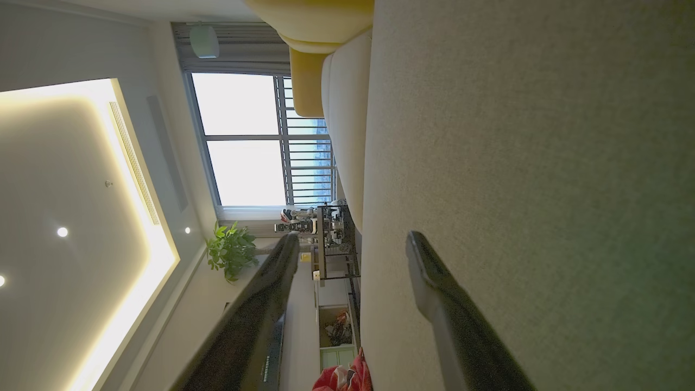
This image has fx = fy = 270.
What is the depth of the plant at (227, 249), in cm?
366.7
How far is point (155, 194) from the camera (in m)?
2.89
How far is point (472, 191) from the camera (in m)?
0.15
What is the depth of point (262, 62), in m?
3.33
